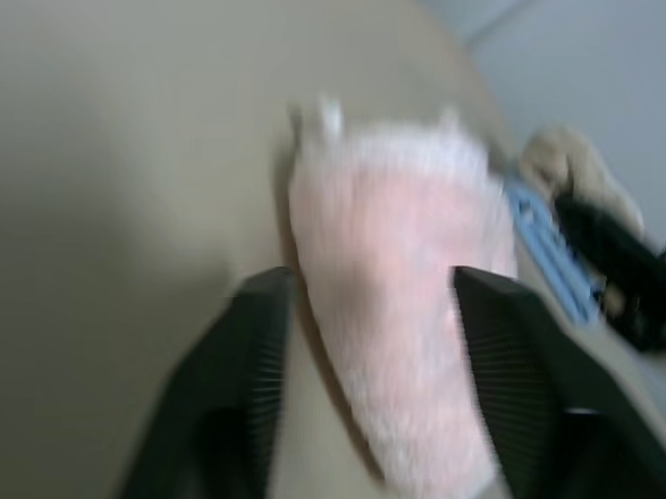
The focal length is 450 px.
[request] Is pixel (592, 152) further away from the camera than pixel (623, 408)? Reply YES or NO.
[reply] YES
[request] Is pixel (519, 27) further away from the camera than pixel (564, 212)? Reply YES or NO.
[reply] YES
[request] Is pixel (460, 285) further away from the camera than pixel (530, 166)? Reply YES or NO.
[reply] NO
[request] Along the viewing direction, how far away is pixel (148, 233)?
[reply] about 12cm
